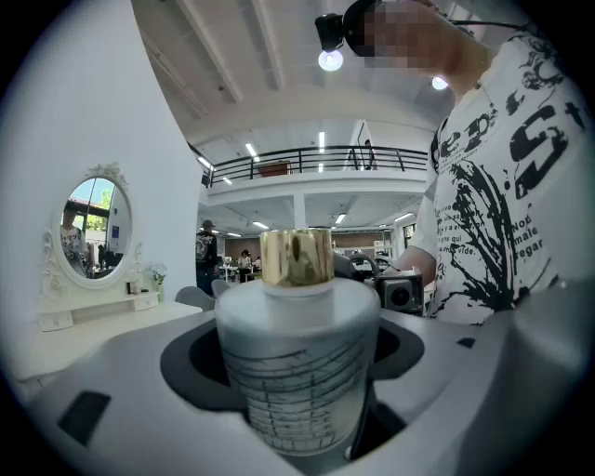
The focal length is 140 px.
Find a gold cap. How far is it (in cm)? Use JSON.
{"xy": [296, 257], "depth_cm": 6.9}
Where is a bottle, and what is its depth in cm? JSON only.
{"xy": [298, 331], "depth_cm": 5.2}
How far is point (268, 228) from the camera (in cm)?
563.3
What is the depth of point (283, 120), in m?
3.473
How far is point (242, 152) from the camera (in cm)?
476.9
